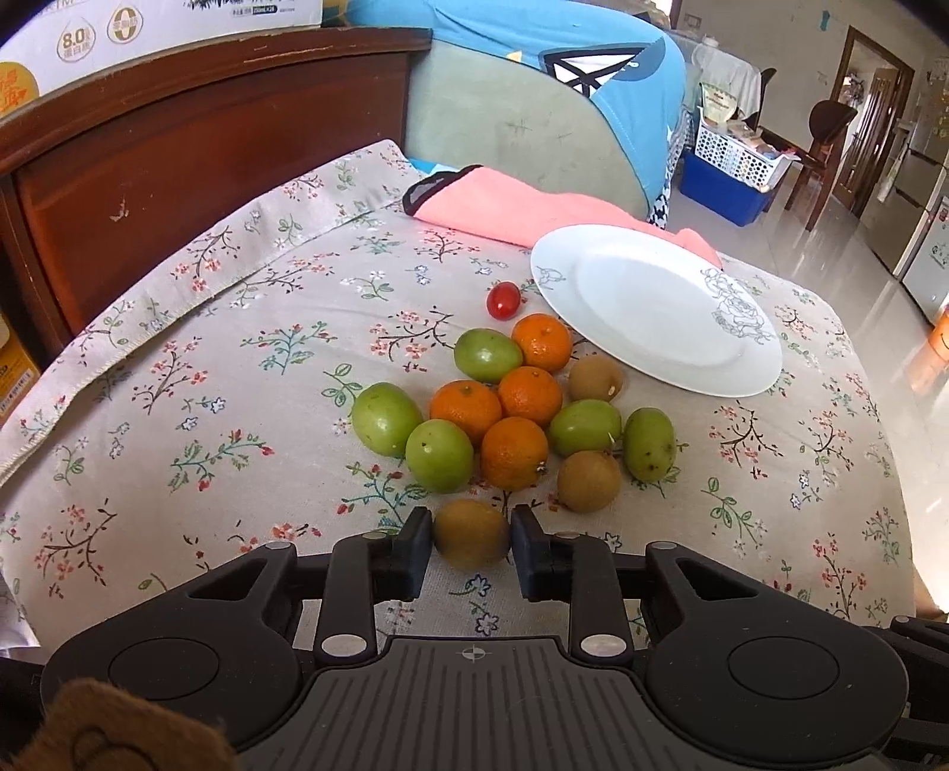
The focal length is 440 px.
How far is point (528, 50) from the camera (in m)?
0.357
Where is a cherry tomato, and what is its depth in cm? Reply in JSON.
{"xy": [505, 295], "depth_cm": 26.3}
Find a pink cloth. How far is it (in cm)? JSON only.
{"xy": [486, 201], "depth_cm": 34.3}
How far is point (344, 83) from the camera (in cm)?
32.7
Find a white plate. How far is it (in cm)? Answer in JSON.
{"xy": [647, 300], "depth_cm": 30.4}
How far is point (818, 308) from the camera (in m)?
0.377
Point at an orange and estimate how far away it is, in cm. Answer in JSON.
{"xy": [515, 443], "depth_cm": 17.6}
